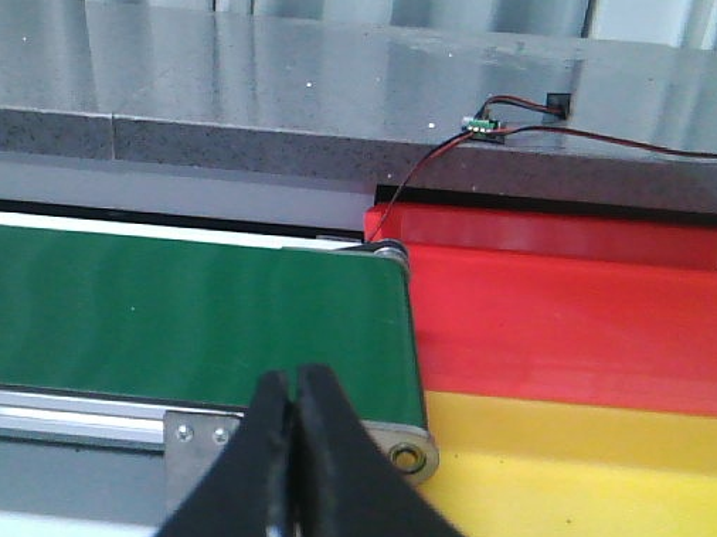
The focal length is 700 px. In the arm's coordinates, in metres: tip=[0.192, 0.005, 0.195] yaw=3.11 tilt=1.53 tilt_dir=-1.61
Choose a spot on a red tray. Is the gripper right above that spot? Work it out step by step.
Red tray: pixel (571, 309)
Going straight down, the gripper lands: below the picture
Gap right in the picture: about 0.206 m
Gap up in the picture: about 0.357 m
Picture right, in the arm's axes = (cos(yaw), sin(yaw)) = (cos(3.11), sin(3.11)) = (-1.000, 0.032)
Picture up, in the arm's axes = (-sin(yaw), cos(yaw)) = (-0.032, -1.000)
Move = gap right * picture right + gap up * picture up = 0.206 * (-1.000, 0.032) + 0.357 * (-0.032, -1.000) = (-0.217, -0.350) m
Target = tip + move = (0.192, 0.005) + (-0.217, -0.350) = (-0.025, -0.345) m
Distance to move = sqrt((-0.217)^2 + (-0.350)^2) = 0.412 m
Lined up (within 0.02 m)? 0.412 >= 0.02, so no
